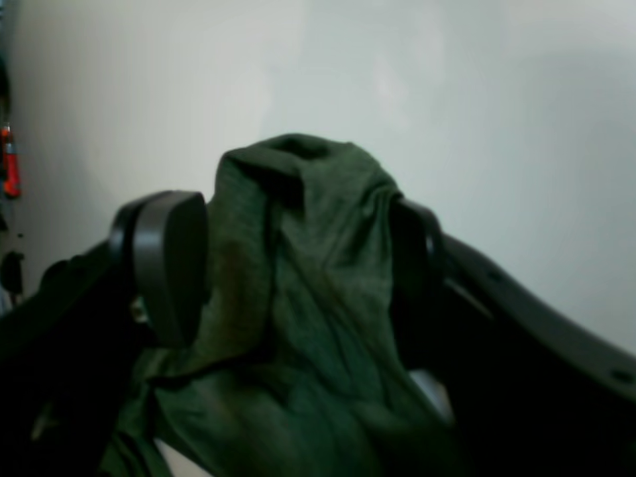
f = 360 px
Input: How far from the camera would you say the surface at (458, 232) is?
Output: 122 mm
Input: So how far away from us is the surface at (484, 176) in this picture?
Output: 114 mm
Input: Compute the depth of the surface at (627, 245) in camera coordinates.
Output: 97 mm
Input: Along the viewing direction, how far away is the surface at (483, 62)?
Output: 108 mm
